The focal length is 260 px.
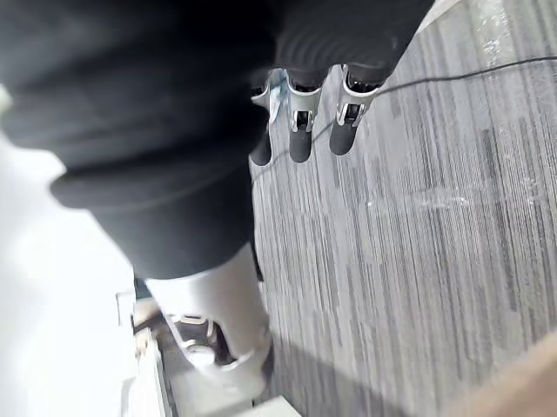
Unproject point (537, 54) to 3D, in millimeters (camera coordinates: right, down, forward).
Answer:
(533, -329, 510)

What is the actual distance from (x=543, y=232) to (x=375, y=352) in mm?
660

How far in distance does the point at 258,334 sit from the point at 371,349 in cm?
108.1

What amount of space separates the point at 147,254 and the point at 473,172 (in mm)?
785

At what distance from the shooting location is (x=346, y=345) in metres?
1.10

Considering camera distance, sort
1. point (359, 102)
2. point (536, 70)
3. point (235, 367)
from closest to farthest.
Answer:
point (235, 367), point (359, 102), point (536, 70)

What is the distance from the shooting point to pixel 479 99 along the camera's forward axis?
612 mm

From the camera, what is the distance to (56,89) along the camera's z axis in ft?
0.14

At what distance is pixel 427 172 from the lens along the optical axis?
2.422ft

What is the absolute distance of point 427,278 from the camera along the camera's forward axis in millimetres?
767

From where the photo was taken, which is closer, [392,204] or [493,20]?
[493,20]

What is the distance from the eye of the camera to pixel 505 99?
56.9 centimetres

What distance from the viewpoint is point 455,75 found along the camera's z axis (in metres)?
0.65

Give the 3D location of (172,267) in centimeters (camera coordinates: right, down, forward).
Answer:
(-2.4, 1.2, 6.4)

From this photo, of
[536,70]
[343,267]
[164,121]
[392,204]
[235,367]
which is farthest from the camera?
[343,267]

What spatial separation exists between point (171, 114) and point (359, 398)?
1303 mm

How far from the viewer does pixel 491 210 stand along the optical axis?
0.61m

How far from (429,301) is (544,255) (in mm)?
302

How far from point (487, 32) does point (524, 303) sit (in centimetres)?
60.8

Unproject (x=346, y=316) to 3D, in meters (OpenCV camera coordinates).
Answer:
(0.312, 0.405, 1.088)

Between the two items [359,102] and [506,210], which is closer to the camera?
[359,102]

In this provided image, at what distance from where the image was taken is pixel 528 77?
1.732 feet

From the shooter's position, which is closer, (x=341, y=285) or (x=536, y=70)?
(x=536, y=70)
